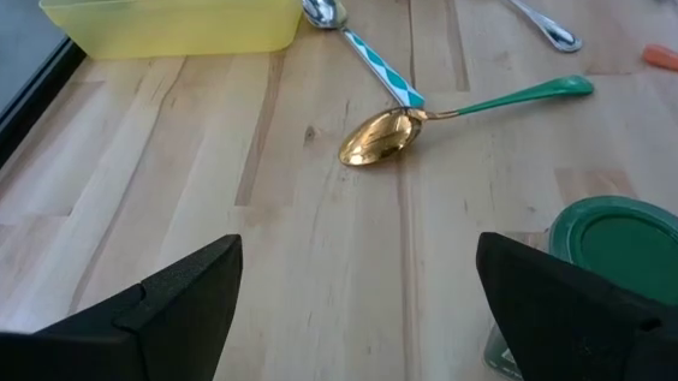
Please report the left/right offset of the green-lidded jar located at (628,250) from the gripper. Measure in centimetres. 8.0 cm to the right
